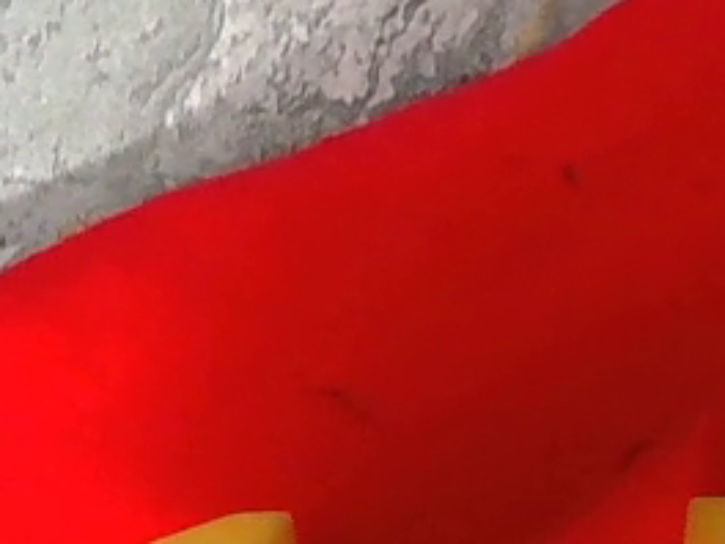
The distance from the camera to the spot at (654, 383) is 97 mm.
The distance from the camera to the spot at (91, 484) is 117 mm.
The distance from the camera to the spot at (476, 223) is 96 mm.
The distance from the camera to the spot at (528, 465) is 103 mm.
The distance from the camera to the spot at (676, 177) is 89 mm.
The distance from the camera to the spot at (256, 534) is 89 mm.
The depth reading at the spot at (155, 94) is 122 mm.
